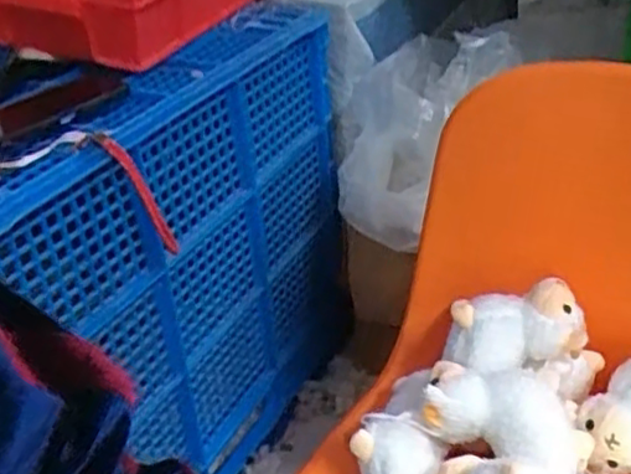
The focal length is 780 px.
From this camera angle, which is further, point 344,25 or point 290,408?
point 290,408

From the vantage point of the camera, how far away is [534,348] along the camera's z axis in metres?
0.601

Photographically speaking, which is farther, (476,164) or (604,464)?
(476,164)

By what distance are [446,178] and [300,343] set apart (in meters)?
0.393

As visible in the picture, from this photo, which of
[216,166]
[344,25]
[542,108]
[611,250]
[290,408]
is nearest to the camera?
[542,108]

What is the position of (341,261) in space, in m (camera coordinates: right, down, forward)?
(0.034, 0.032, 1.018)

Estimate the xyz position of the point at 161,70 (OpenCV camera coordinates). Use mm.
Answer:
(-159, -173, 809)

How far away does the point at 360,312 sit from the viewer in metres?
1.035

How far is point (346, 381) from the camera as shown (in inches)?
43.20

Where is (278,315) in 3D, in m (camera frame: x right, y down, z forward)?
(-0.048, 0.102, 1.021)

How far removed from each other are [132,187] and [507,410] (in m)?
0.365

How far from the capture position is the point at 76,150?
67.3cm

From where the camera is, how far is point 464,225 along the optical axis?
2.824ft

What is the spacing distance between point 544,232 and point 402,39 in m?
0.316

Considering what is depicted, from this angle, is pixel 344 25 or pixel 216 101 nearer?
pixel 216 101

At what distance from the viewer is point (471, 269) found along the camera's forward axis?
0.900 metres

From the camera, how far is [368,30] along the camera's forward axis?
0.965 meters

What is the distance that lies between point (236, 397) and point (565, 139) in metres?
0.543

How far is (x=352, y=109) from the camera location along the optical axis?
3.229 feet

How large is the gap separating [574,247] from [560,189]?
8.4 centimetres

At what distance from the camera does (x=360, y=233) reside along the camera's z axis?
0.960 metres

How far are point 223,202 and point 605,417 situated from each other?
474mm

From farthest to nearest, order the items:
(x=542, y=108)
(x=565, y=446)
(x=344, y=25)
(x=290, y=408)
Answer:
(x=290, y=408) > (x=344, y=25) > (x=542, y=108) > (x=565, y=446)
